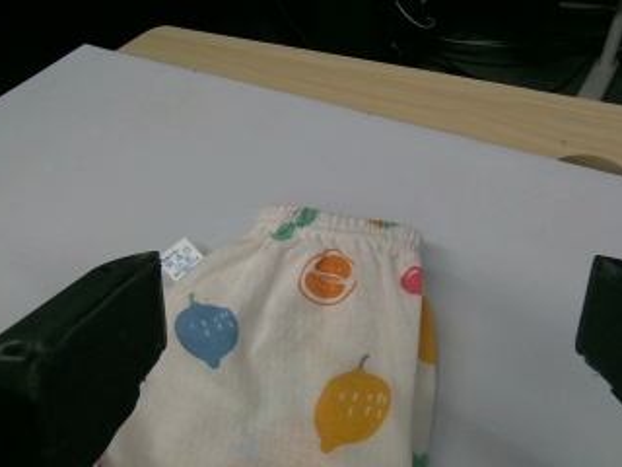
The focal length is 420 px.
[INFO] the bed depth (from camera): Not in the image
[INFO] closer one (the surface at (138, 304), the garment at pixel (323, 329)): The surface at (138, 304)
[INFO] pixel of the small white label: (179, 259)
